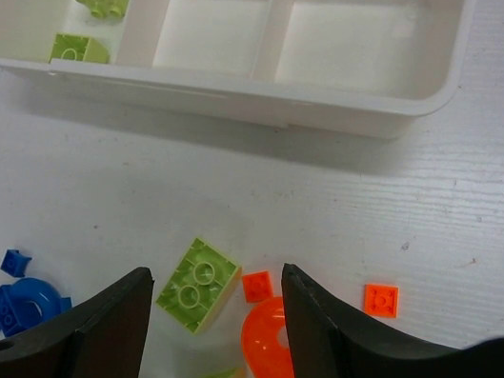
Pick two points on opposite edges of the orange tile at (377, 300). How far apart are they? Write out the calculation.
Real span ≈ 1.7 cm
Edge pixels: (363, 299), (397, 302)
Span in the image = sqrt((397 - 363)^2 + (302 - 299)^2) = 34 px
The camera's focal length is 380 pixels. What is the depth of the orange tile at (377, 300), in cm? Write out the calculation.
Depth = focal length * real span / span in the image = 380 * 1.7 / 34 = 19.0 cm
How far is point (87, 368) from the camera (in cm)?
8.2
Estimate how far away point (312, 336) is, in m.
0.095
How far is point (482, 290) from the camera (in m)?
0.187
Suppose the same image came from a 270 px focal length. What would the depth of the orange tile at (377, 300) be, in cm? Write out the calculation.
Depth = focal length * real span / span in the image = 270 * 1.7 / 34 = 13.5 cm
